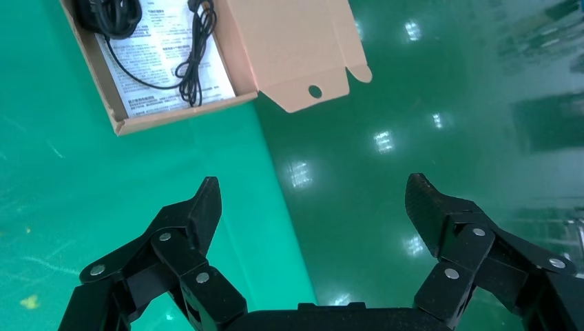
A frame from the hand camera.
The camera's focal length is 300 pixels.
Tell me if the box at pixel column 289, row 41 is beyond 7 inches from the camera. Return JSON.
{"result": true}
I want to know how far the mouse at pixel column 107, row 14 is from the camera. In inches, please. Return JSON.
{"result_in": 13.6}
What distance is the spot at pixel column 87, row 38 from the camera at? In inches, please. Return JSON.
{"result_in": 13.5}
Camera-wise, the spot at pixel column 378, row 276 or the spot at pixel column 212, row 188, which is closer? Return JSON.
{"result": "spot at pixel column 212, row 188"}
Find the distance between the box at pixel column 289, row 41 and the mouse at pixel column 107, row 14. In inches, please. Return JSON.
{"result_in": 9.2}
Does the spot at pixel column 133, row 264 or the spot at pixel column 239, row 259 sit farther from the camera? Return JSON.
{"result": "spot at pixel column 239, row 259"}
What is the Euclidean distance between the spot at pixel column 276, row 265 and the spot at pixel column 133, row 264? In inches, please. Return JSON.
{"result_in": 15.3}
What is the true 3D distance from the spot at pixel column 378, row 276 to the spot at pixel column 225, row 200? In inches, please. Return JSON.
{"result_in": 14.1}
